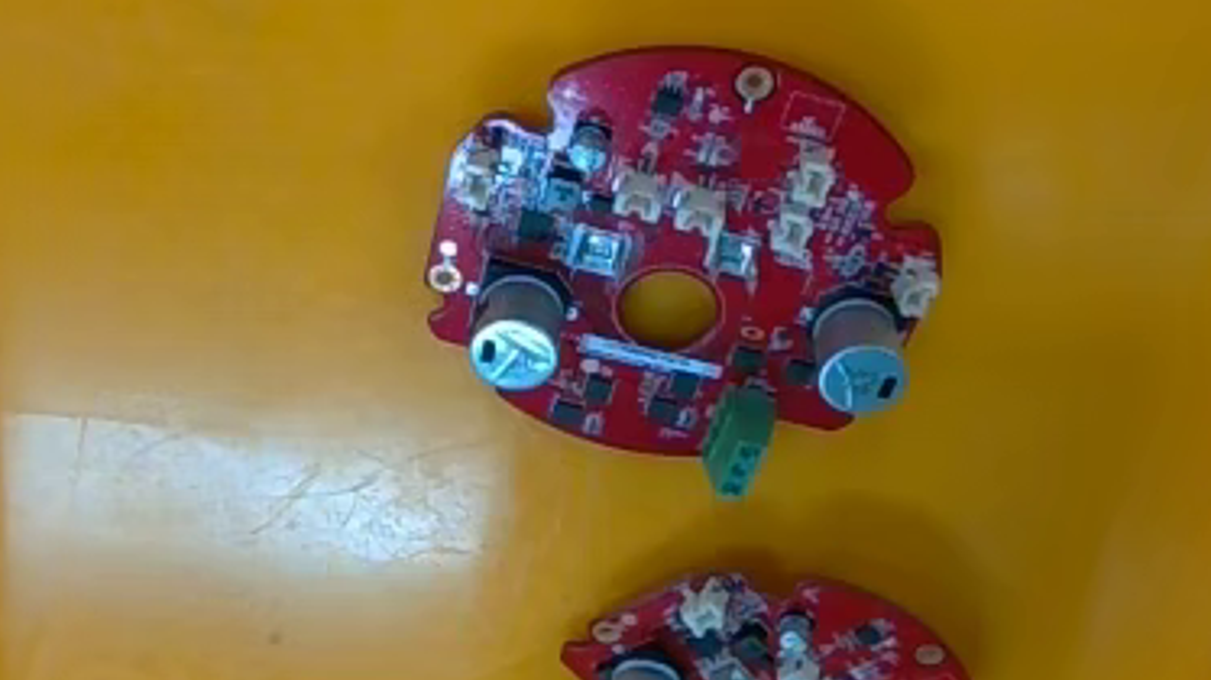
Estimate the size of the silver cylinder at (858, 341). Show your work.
Physical span: about 2.1 cm
Edge pixels: (855, 299), (864, 412)
Span in the image = sqrt((864 - 855)^2 + (412 - 299)^2) = 113 px
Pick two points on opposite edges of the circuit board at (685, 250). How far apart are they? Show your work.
Physical span: about 9.2 cm
Edge pixels: (432, 250), (937, 250)
Span in the image = 937 - 432 = 505 px
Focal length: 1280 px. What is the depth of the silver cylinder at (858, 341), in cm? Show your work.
Depth = focal length * physical span / span in the image = 1280 * 2.1 / 113 = 23.8 cm
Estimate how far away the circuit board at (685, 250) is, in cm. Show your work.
Depth = focal length * physical span / span in the image = 1280 * 9.2 / 505 = 23.3 cm
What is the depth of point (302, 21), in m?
0.222
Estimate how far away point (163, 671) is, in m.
0.290
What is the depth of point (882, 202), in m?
0.226
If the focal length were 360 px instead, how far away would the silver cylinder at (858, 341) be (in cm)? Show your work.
Depth = focal length * physical span / span in the image = 360 * 2.1 / 113 = 6.7 cm
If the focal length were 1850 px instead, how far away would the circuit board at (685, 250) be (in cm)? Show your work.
Depth = focal length * physical span / span in the image = 1850 * 9.2 / 505 = 33.7 cm
